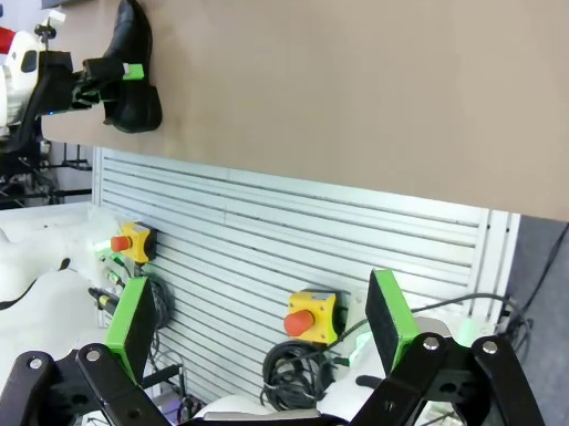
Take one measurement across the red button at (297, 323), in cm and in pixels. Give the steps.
Real size ≈ 4.9 cm
Edges: (284, 328), (314, 318)
Size in the image = √((314 − 284)² + (328 − 318)²) = 32 px
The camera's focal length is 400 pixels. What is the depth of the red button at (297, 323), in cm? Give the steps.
Depth = focal length × real size ÷ size in the image = 400 × 4.9 ÷ 32 = 61.3 cm
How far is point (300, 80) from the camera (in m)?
0.520
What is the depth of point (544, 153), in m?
0.342
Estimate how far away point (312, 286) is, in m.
0.685
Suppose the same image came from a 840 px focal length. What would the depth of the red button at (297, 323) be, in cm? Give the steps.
Depth = focal length × real size ÷ size in the image = 840 × 4.9 ÷ 32 = 128.6 cm
